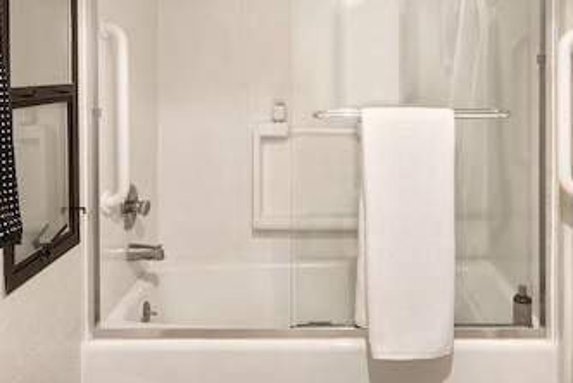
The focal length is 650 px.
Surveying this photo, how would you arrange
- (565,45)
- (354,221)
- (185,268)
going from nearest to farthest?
(565,45), (354,221), (185,268)

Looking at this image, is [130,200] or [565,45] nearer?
[565,45]

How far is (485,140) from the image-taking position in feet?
6.53

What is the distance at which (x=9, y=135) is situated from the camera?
4.59 feet

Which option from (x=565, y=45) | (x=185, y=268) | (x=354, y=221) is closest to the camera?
(x=565, y=45)

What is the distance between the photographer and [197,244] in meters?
2.57

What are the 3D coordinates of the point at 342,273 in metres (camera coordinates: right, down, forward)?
(0.18, 0.26, 2.08)

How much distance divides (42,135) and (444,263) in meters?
1.22

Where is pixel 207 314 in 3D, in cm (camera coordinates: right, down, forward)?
(-26, 41, 220)

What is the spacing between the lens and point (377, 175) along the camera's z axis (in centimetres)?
194

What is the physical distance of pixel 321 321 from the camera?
210 centimetres

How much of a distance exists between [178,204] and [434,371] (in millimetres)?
1212

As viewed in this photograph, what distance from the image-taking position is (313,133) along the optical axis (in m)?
2.05

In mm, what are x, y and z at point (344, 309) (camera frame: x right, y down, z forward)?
(188, 377, 2093)

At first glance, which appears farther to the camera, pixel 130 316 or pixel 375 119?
pixel 130 316

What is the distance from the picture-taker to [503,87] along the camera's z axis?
197cm

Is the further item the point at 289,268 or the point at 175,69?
the point at 175,69

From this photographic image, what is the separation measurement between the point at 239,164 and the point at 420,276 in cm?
92

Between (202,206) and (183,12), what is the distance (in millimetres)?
776

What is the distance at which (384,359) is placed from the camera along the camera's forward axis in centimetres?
201

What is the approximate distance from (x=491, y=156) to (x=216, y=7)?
1.17 m

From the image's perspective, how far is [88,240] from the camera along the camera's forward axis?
2.17 metres

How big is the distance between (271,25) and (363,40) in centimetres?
48
